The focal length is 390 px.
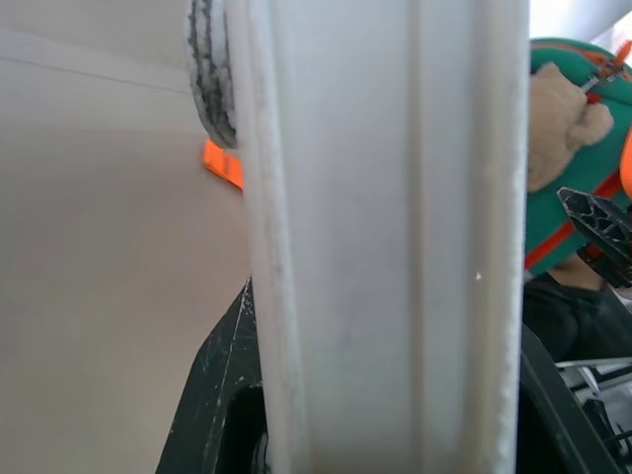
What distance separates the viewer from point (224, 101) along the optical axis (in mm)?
64

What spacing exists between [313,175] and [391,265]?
0.68 inches

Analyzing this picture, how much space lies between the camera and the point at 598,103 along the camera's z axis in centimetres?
27.1

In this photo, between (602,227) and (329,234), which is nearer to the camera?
(329,234)

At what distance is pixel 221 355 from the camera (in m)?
0.07

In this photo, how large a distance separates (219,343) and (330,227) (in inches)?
1.16

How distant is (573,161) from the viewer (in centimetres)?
27.9

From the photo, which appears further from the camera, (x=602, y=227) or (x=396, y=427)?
(x=602, y=227)

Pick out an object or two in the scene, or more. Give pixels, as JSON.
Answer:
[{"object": "box", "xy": [385, 246]}]

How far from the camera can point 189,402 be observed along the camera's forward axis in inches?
2.39

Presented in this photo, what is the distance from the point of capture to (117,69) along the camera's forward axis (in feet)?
0.79

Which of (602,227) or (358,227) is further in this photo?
(602,227)

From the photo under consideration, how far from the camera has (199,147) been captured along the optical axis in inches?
10.14

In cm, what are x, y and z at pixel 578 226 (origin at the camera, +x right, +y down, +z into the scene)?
(18.9, -0.8, 27.8)

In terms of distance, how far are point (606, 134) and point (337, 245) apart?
0.30 m

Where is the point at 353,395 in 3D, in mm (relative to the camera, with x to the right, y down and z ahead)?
(5, 24, 58)

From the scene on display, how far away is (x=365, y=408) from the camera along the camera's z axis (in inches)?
2.29
